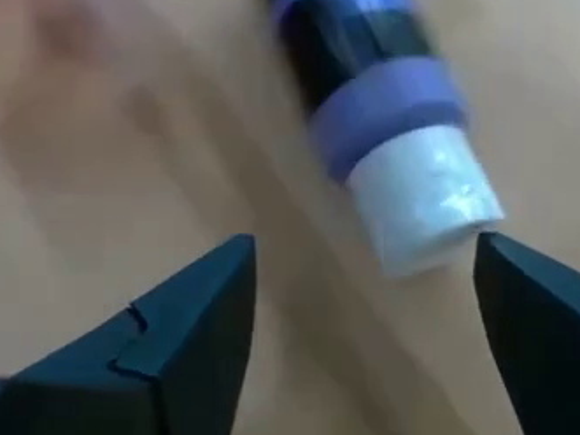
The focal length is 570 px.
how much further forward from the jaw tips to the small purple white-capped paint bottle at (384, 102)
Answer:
1.3 centimeters
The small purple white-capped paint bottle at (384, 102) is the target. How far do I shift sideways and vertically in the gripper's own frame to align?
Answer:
right by 0.1 centimeters and up by 2.8 centimeters
